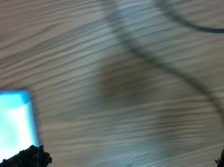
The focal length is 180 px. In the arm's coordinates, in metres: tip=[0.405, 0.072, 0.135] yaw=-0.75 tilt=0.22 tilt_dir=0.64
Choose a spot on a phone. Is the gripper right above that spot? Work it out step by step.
Phone: pixel (0, 128)
Where the gripper would land: (130, 95)
Gap right in the image: about -0.172 m
Gap up in the image: about -0.044 m
Image right, in the arm's axes = (cos(yaw), sin(yaw)) = (cos(-0.75), sin(-0.75)) = (0.732, -0.682)
Image up, in the arm's axes = (-sin(yaw), cos(yaw)) = (0.682, 0.732)
Move = gap right * image right + gap up * image up = -0.172 * (0.732, -0.682) + (-0.044) * (0.682, 0.732) = (-0.156, 0.085) m
New position = tip + move = (0.405, 0.072) + (-0.156, 0.085) = (0.249, 0.157) m
Length of the move = sqrt((-0.156)^2 + 0.085^2) = 0.178 m
Lined up (within 0.02 m)? 0.178 >= 0.02, so no
